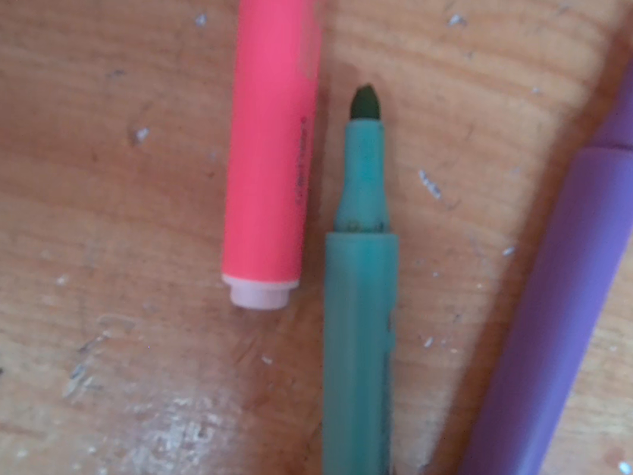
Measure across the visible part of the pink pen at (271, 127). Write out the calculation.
Physical size ≈ 1.5 cm
Edges: (231, 125), (313, 130)
Size in pixels = √((313 − 231)² + (130 − 125)²) = 82 px
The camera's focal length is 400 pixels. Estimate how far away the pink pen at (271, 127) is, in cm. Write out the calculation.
Distance from the camera = focal length × physical size ÷ size in pixels = 400 × 1.5 ÷ 82 = 7.3 cm
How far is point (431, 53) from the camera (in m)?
0.083
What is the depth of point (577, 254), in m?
0.080
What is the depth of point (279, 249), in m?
0.076
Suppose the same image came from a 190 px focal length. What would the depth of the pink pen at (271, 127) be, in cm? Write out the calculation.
Distance from the camera = focal length × physical size ÷ size in pixels = 190 × 1.5 ÷ 82 = 3.5 cm
